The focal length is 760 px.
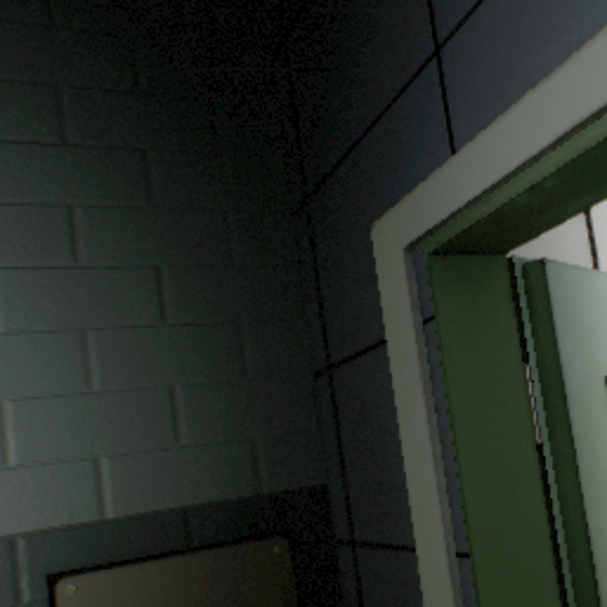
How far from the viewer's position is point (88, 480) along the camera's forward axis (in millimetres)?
2025

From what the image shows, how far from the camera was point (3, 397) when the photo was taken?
6.64 feet

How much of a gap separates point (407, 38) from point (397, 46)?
0.15 feet

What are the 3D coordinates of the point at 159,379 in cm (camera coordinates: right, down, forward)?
(-36, 21, 214)

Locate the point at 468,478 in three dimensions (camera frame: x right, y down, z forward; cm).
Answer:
(34, 36, 148)

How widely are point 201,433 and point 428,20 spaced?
1214 mm

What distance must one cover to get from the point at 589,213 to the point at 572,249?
0.16m

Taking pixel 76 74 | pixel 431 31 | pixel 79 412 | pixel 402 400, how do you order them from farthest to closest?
pixel 76 74, pixel 79 412, pixel 402 400, pixel 431 31

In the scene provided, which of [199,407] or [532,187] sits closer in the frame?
[532,187]

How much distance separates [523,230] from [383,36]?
56 centimetres

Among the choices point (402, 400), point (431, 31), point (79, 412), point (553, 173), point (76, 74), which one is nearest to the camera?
point (553, 173)

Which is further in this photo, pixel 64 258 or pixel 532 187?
pixel 64 258

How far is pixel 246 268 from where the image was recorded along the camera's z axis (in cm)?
229

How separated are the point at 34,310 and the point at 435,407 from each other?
43.3 inches

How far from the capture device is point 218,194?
2.32 metres

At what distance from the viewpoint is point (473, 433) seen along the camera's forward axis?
1.50m

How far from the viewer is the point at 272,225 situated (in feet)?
7.70

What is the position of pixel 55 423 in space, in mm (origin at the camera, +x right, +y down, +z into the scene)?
(-596, 315, 2039)

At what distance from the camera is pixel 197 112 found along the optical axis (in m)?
2.36

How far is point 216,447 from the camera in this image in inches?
84.1

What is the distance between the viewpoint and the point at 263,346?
225 cm

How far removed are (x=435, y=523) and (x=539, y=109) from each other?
85 centimetres

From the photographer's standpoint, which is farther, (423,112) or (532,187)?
(423,112)
